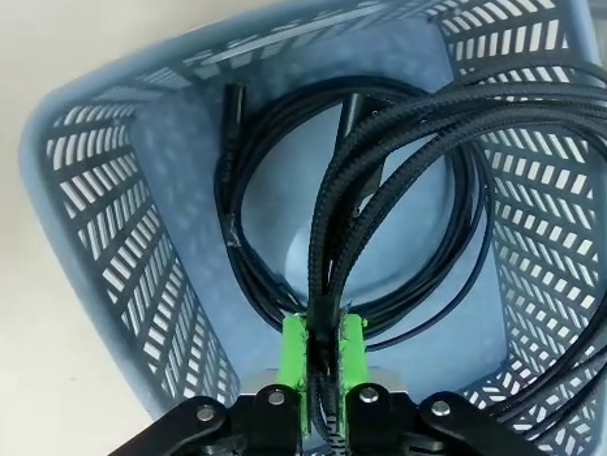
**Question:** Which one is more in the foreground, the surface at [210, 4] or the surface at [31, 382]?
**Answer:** The surface at [210, 4] sits closer.

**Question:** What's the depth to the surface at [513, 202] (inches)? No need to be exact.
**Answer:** It's roughly 10 inches from the lens.

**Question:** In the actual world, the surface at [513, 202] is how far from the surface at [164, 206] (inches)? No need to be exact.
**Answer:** About 8 inches apart.

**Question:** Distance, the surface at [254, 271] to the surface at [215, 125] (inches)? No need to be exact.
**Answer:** Around 4 inches, point to point.

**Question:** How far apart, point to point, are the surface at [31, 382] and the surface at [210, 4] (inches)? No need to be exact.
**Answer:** 11 inches or so.

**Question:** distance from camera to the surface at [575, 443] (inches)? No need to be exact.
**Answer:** That's 10 inches.

